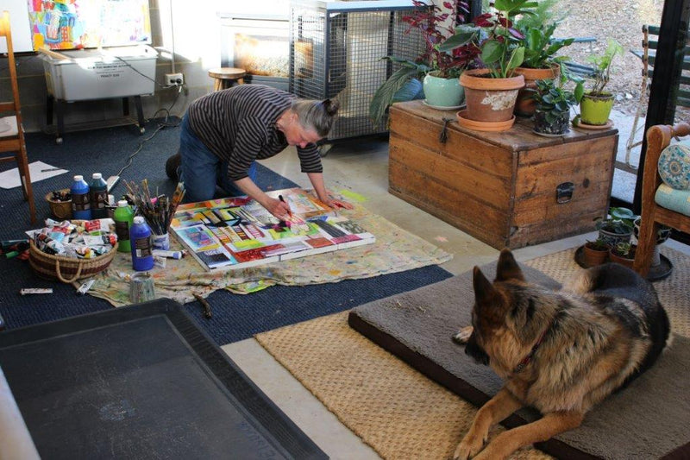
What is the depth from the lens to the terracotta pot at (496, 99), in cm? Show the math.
Edges: (459, 81), (525, 81)
Physical size across the line of sight ≈ 30.5 cm
Apparent size = 525 − 459 = 66 px
Focal length ≈ 700 px
Depth = focal length × physical size / apparent size = 700 × 30.5 / 66 = 323.5 cm
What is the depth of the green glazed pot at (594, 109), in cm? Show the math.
Edges: (579, 106), (612, 106)
Physical size across the line of sight ≈ 15.7 cm
Apparent size = 612 − 579 = 33 px
Depth = focal length × physical size / apparent size = 700 × 15.7 / 33 = 333.0 cm
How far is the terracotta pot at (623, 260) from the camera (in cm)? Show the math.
Edges: (609, 254), (633, 263)
Physical size across the line of sight ≈ 10.9 cm
Apparent size = √((633 − 609)² + (263 − 254)²) = 26 px
Depth = focal length × physical size / apparent size = 700 × 10.9 / 26 = 293.5 cm
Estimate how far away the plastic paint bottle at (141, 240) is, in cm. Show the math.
Edges: (139, 216), (143, 271)
Physical size across the line of sight ≈ 22.5 cm
Apparent size = √((143 − 139)² + (271 − 216)²) = 55 px
Depth = focal length × physical size / apparent size = 700 × 22.5 / 55 = 286.4 cm
